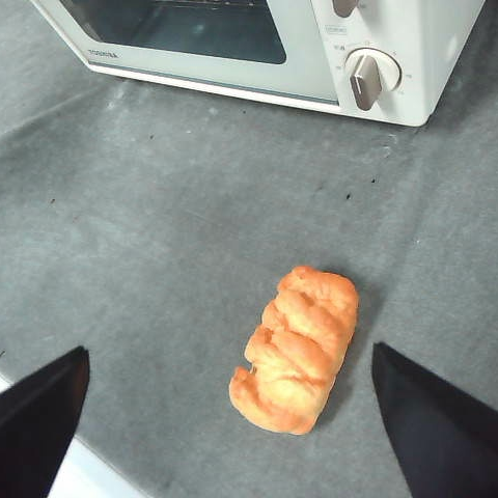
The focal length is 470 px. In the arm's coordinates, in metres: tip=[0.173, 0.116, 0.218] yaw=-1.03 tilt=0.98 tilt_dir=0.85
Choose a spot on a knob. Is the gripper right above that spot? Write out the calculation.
Knob: at (375, 73)
Spot straight below the gripper: (365, 456)
Offset right in the picture ≈ 0.050 m
Offset up in the picture ≈ 0.204 m
Picture right, in the arm's axes = (cos(yaw), sin(yaw)) = (cos(-1.03), sin(-1.03)) = (0.515, -0.857)
Picture up, in the arm's axes = (-sin(yaw), cos(yaw)) = (0.857, 0.515)
Move = offset right × picture right + offset up × picture up = 0.050 × (0.515, -0.857) + 0.204 × (0.857, 0.515) = (0.201, 0.062) m
Goal = tip + move = (0.173, 0.116) + (0.201, 0.062) = (0.374, 0.178) m
Length of the move = √(0.201² + 0.062²) = 0.210 m
Lined up (within 0.02 m)? 0.210 ≥ 0.02, so no
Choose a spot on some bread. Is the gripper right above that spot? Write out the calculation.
Bread: at (297, 348)
Spot straight below the gripper: (365, 456)
Offset right in the picture ≈ -0.026 m
Offset up in the picture ≈ 0.056 m
Picture right, in the arm's axes = (cos(yaw), sin(yaw)) = (cos(-1.03), sin(-1.03)) = (0.515, -0.857)
Picture up, in the arm's axes = (-sin(yaw), cos(yaw)) = (0.857, 0.515)
Move = offset right × picture right + offset up × picture up = -0.026 × (0.515, -0.857) + 0.056 × (0.857, 0.515) = (0.035, 0.051) m
Goal = tip + move = (0.173, 0.116) + (0.035, 0.051) = (0.208, 0.167) m
Length of the move = √(0.035² + 0.051²) = 0.062 m
Lined up (within 0.02 m)? 0.062 ≥ 0.02, so no
